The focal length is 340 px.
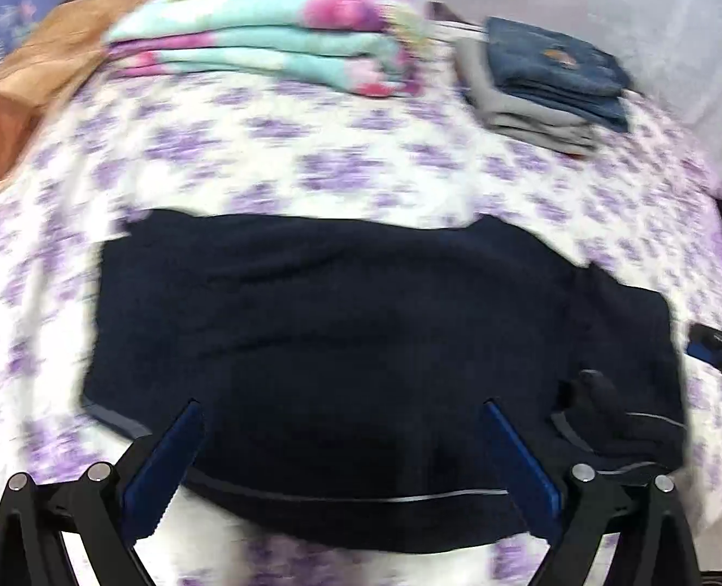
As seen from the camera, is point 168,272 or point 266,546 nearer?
point 266,546

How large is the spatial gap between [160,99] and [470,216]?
0.368 meters

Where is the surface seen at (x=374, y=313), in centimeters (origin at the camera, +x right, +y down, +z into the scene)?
(0.8, 1.2, 19.9)

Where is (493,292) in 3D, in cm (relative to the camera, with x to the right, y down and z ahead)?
(9.4, -0.1, 22.4)

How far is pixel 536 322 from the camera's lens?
228 mm

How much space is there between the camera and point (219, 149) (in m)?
0.272

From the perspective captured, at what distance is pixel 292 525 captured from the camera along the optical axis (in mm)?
148

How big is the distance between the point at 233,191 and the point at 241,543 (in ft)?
0.843

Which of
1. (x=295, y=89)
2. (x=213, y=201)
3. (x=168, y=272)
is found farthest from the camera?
(x=295, y=89)

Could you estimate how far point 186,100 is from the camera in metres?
0.295

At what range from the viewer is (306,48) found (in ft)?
1.050

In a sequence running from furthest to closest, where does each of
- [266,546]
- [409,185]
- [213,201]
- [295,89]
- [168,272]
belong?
[295,89]
[409,185]
[213,201]
[168,272]
[266,546]

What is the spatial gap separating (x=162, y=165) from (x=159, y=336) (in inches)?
6.83

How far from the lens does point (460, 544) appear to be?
155 millimetres

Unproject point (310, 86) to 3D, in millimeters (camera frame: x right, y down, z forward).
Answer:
(-57, -253, 349)

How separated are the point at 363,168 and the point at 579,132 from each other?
39.0 centimetres

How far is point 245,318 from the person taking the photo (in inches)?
7.39

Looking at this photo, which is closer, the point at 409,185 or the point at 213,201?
the point at 213,201

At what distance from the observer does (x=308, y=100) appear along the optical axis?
332 mm

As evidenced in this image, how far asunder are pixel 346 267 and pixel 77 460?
218mm

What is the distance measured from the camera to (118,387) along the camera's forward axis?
0.509 feet

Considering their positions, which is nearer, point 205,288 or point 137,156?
point 205,288

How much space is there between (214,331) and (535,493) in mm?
178
